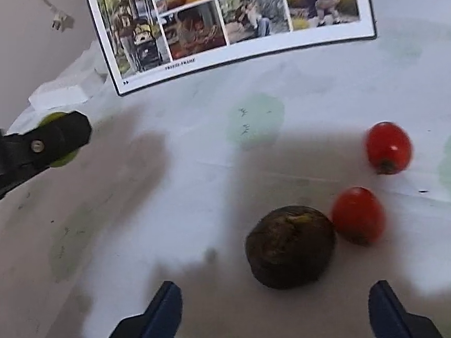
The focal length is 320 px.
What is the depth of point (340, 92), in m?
0.23
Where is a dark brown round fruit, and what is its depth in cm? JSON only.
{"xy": [291, 247], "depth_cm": 13.7}
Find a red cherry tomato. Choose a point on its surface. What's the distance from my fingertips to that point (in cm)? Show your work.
Where the fingertips would meet: pixel (275, 292), depth ≈ 12.9 cm
Red cherry tomato: pixel (356, 214), depth ≈ 14.1 cm
Ahead = object depth − fingertip depth = 14.1 − 12.9 = 1.2 cm
Right of the fingertips ≈ 3.7 cm
Down from the fingertips ≈ -3.2 cm
Straight-line distance = √(ahead² + right² + down²) = √(1.2² + 3.7² + (-3.2)²) = 5.0 cm
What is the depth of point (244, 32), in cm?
28.8
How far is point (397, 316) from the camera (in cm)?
8.7
